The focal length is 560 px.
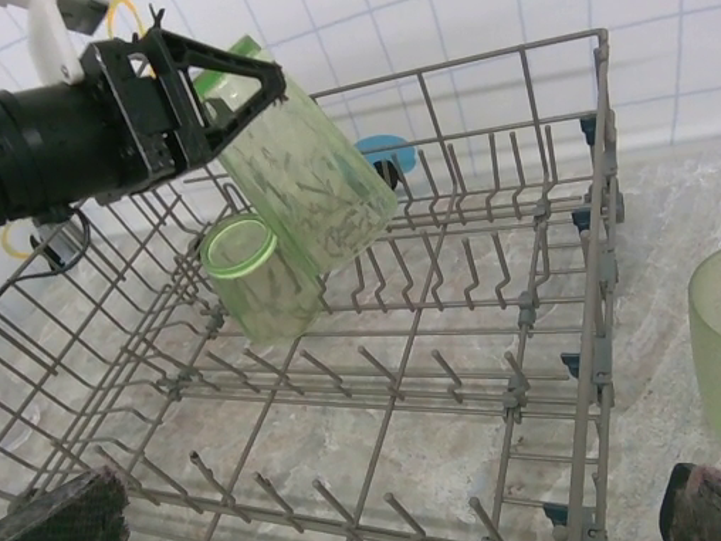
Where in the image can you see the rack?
(599,235)

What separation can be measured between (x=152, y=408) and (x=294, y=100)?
0.36 metres

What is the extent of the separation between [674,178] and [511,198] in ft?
0.50

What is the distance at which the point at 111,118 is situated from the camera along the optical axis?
275 mm

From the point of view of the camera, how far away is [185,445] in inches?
19.67

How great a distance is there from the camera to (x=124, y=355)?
0.64 meters

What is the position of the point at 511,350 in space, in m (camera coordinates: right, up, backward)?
(0.120, -0.063, -0.434)

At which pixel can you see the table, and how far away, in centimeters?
[659,392], 36.3 centimeters

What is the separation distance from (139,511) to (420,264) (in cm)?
33.5

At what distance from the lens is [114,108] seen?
0.27 meters

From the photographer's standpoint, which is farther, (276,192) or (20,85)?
(20,85)

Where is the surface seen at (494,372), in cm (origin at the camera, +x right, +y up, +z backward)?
(10.5, -8.0, -42.7)

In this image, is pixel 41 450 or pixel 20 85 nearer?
pixel 41 450

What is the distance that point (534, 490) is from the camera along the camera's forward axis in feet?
1.15

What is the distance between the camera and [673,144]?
0.56 m

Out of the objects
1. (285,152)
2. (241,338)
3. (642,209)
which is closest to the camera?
(285,152)

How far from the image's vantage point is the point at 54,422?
599 mm

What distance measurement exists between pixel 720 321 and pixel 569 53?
326mm

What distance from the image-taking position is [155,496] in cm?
43.6
